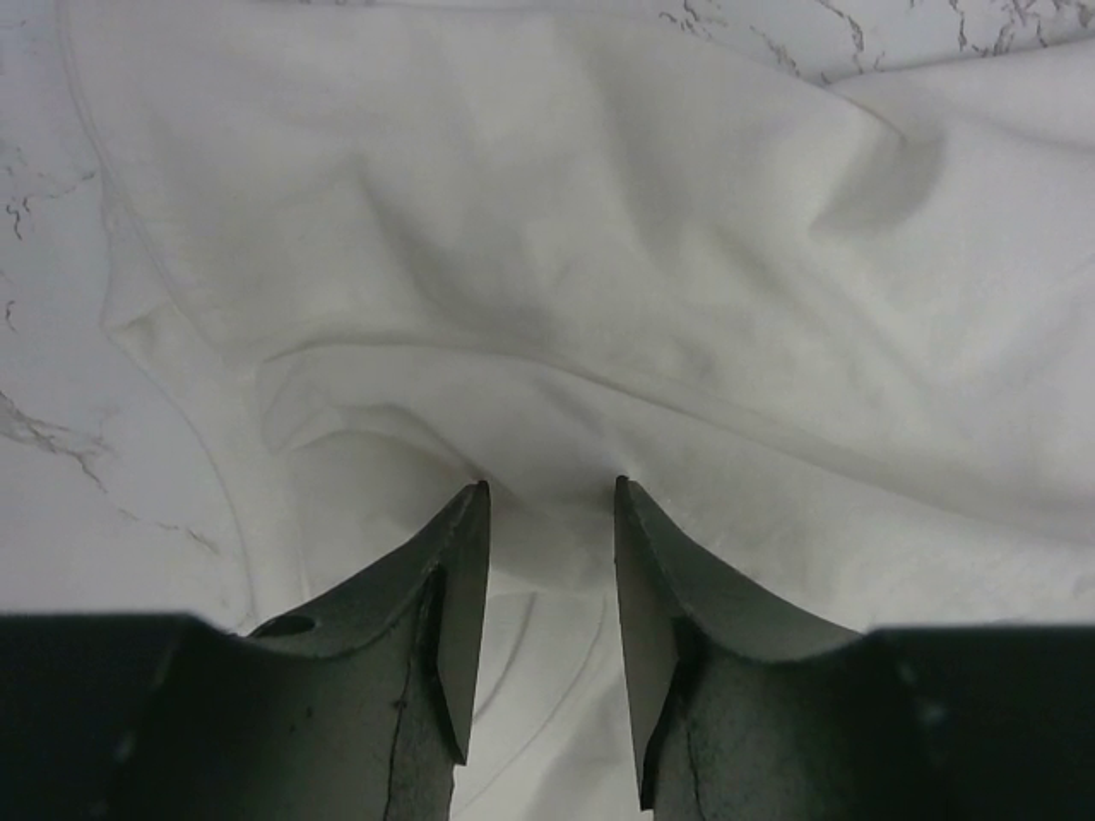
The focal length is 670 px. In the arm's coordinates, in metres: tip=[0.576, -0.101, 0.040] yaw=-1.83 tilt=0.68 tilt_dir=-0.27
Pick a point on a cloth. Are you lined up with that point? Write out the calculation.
Cloth: at (541, 255)
Spot straight below the gripper: (550, 476)
Offset right in the picture ≈ -0.001 m
Offset up in the picture ≈ 0.052 m
Picture right, in the arm's axes = (cos(yaw), sin(yaw)) = (cos(-1.83), sin(-1.83)) = (-0.256, -0.967)
Picture up, in the arm's axes = (-sin(yaw), cos(yaw)) = (0.967, -0.256)
Move = offset right × picture right + offset up × picture up = -0.001 × (-0.256, -0.967) + 0.052 × (0.967, -0.256) = (0.051, -0.012) m
Goal = tip + move = (0.576, -0.101) + (0.051, -0.012) = (0.627, -0.113) m
Length of the move = √(0.051² + (-0.012)²) = 0.052 m
Lined up (within 0.02 m)? 0.052 ≥ 0.02, so no
